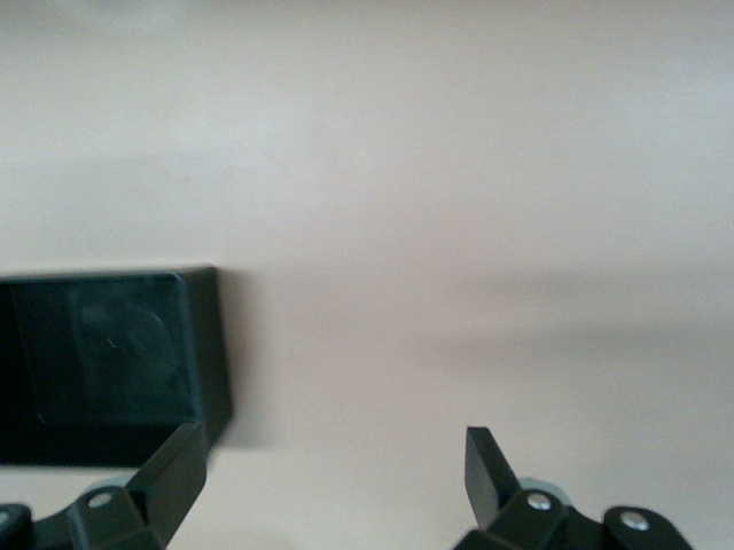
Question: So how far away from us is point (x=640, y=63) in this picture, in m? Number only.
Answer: 0.474

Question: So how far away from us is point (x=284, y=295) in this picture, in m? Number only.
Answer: 0.566

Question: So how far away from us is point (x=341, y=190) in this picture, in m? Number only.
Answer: 0.536

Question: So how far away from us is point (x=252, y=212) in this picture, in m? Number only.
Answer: 0.553

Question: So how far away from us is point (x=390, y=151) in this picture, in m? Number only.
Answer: 0.521

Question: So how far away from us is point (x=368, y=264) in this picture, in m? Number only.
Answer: 0.547

